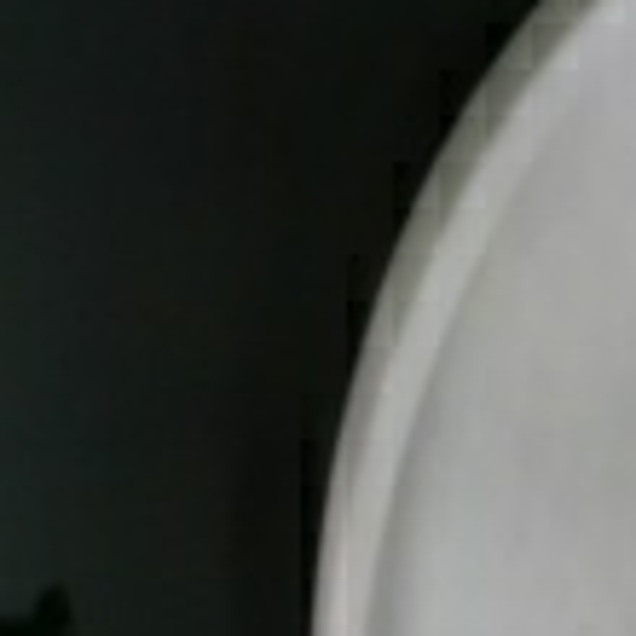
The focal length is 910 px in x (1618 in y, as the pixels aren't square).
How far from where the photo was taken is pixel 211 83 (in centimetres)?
16.2

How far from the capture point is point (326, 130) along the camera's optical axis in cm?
16.3

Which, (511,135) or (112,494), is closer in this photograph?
(511,135)

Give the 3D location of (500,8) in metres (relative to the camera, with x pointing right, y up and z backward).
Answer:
(0.032, 0.031, -0.159)

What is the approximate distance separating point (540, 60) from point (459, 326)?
0.033 m

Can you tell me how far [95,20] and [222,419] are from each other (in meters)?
0.047

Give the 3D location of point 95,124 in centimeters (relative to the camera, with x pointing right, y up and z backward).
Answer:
(-3.9, 1.9, -16.3)

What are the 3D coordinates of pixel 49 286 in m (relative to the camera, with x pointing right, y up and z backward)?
(-0.047, 0.003, -0.168)

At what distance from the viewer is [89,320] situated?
16.9cm

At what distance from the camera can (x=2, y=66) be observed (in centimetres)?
16.1

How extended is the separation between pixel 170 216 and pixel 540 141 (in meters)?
0.066

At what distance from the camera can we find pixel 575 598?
179 mm

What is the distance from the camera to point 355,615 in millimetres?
163

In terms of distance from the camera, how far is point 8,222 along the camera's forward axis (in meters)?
0.166

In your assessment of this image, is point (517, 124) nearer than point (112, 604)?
Yes

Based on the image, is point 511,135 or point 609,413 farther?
point 609,413

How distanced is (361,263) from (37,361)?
0.059 metres

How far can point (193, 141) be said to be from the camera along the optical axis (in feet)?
0.536

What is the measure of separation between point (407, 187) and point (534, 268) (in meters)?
0.025

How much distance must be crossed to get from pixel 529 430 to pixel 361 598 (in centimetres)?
3.7

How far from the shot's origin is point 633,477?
0.174 metres
